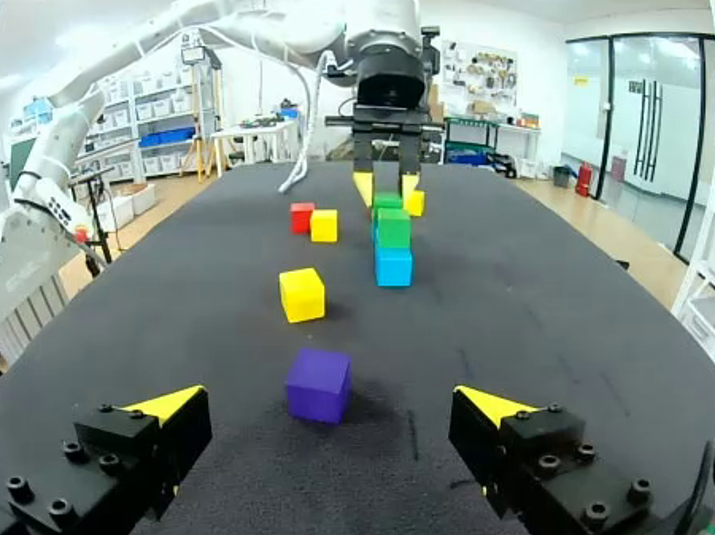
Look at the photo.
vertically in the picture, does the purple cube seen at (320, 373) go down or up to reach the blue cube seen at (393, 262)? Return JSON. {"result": "up"}
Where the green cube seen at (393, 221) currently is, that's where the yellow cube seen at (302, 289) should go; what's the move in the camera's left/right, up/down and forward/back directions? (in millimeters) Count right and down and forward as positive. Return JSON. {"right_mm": 76, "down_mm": -60, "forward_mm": 47}
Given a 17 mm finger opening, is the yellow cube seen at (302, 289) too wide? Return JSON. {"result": true}
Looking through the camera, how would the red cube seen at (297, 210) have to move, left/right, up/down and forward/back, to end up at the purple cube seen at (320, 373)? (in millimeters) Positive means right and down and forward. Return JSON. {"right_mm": 43, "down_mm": 134, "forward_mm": -242}
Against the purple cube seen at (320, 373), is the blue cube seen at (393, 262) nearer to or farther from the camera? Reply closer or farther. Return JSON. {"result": "farther"}
